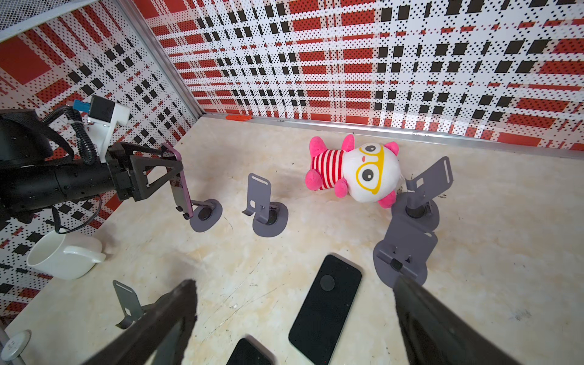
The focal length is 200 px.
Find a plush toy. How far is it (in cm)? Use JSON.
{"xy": [362, 172], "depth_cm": 39.1}
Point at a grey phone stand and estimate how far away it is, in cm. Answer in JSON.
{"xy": [266, 219], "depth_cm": 40.5}
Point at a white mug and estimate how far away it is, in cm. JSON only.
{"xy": [64, 255], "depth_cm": 44.2}
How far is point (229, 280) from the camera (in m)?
0.405
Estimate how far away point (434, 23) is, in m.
0.380
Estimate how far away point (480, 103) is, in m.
0.448
